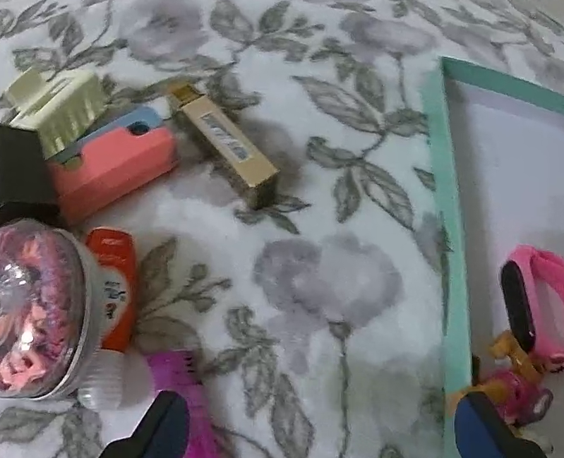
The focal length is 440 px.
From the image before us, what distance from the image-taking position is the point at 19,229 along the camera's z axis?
145 mm

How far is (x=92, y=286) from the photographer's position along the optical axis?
0.149 m

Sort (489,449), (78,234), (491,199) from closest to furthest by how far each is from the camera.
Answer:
(489,449) < (78,234) < (491,199)

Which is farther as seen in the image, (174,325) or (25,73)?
(25,73)

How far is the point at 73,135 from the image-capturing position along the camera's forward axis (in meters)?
0.216

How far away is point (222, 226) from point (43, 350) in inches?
3.89

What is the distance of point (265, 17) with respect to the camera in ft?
0.906

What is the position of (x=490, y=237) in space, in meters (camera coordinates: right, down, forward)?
(0.108, 0.002, 0.208)

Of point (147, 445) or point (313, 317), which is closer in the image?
point (147, 445)

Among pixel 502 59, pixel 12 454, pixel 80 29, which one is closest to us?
pixel 12 454

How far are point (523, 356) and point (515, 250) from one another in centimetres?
6.0

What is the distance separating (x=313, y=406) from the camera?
16.5cm

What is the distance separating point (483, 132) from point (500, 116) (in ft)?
0.084

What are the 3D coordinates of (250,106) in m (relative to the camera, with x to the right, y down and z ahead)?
(-0.018, -0.070, 0.240)

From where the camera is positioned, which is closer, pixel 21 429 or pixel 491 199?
pixel 21 429

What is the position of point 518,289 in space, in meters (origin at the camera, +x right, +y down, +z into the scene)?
(0.108, 0.026, 0.176)

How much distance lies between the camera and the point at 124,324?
165 millimetres

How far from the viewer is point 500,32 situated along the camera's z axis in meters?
0.314

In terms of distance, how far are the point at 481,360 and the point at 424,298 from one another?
0.040 metres

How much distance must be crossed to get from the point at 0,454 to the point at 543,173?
331 millimetres

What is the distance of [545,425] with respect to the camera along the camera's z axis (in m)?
0.162

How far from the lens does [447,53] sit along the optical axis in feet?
0.924

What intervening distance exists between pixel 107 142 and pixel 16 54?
0.156 meters
